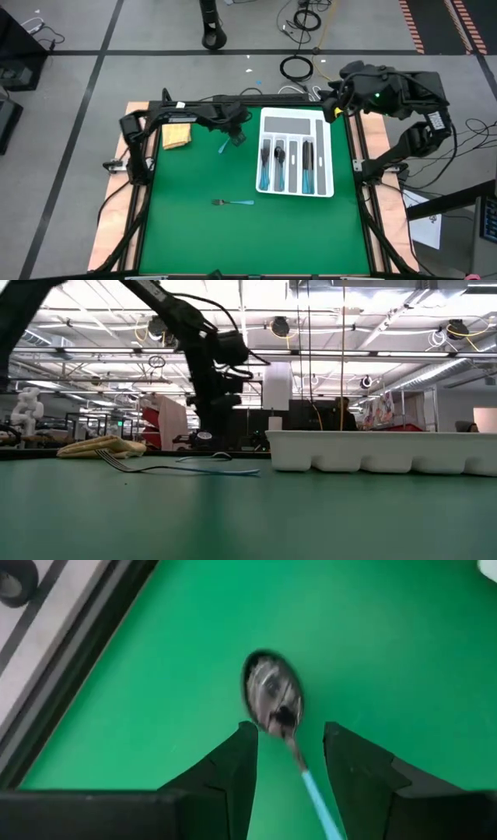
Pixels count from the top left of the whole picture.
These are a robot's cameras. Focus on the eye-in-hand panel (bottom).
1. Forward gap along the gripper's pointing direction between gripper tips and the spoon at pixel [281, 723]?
0.045 m
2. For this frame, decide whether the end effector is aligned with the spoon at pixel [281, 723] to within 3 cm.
Yes
